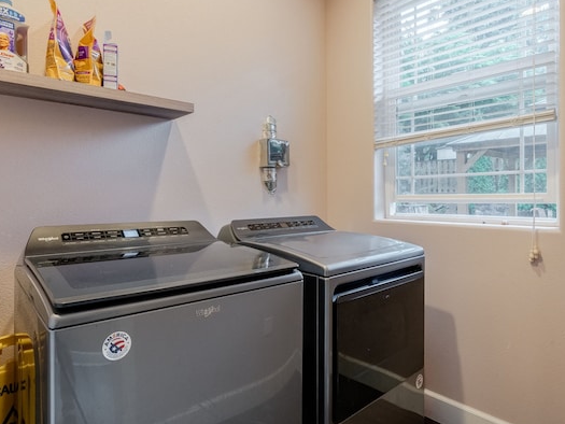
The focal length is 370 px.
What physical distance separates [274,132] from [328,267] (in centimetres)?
104

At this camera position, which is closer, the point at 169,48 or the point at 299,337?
the point at 299,337

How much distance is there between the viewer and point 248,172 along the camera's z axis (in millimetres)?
1935

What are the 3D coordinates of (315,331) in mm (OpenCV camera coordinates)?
(110, 392, 1209)

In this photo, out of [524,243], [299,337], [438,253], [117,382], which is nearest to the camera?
[117,382]

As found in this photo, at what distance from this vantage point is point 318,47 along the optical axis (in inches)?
91.4

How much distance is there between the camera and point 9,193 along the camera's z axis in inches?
50.4

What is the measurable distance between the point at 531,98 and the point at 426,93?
50cm

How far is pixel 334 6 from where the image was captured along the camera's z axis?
2.32m

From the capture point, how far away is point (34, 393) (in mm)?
832

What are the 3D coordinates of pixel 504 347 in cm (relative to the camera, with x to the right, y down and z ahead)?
(99, 60, 165)

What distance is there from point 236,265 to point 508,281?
126 centimetres

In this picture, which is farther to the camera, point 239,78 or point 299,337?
point 239,78

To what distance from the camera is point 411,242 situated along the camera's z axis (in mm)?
1969

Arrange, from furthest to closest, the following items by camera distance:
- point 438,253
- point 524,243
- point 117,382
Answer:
point 438,253 > point 524,243 > point 117,382

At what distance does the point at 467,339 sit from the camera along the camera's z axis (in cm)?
177

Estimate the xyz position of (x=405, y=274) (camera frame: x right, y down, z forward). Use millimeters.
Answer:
(504, 258, 1512)

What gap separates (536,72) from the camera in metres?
1.56

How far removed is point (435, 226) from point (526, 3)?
105 centimetres

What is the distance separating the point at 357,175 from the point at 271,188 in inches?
21.5

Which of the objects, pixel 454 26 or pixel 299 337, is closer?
pixel 299 337

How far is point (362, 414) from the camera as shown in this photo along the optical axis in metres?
1.33

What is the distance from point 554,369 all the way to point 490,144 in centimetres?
100
